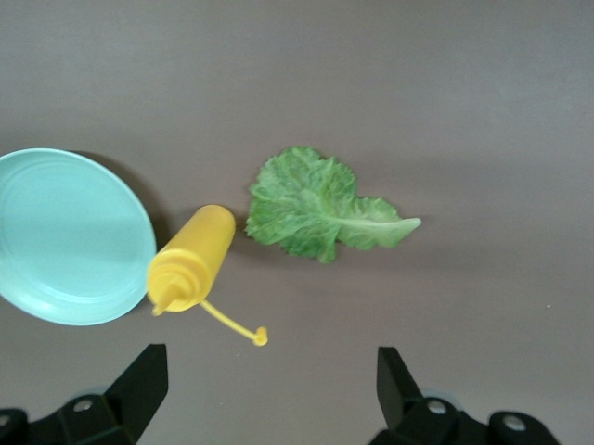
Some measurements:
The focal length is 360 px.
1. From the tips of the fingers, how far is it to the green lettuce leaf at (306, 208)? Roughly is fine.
About 220 millimeters
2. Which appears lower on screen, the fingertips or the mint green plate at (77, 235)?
The fingertips
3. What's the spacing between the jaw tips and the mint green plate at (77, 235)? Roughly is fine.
About 330 millimeters
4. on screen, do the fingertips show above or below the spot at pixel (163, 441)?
Above
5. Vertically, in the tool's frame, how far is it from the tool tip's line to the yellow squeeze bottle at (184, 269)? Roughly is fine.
18 millimeters up
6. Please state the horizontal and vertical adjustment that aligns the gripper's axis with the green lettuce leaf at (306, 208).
20 millimeters right and 52 millimeters up
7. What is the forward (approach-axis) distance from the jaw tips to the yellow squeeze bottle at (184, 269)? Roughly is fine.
About 90 millimeters
